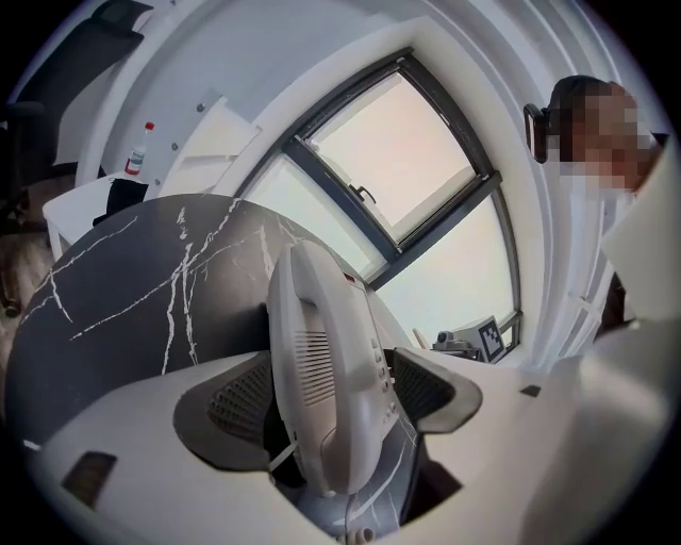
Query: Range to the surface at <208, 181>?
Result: 33.6 cm or so.
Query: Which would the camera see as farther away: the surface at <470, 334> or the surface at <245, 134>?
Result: The surface at <245, 134>, it's more distant.
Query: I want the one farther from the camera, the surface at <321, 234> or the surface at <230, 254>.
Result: The surface at <321, 234> sits farther back.
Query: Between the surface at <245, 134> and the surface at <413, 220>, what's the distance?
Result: About 93.0 cm apart.
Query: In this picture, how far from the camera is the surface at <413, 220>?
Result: About 91.3 cm from the camera.
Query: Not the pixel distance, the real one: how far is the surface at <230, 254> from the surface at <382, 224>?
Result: My estimate is 89.3 cm.
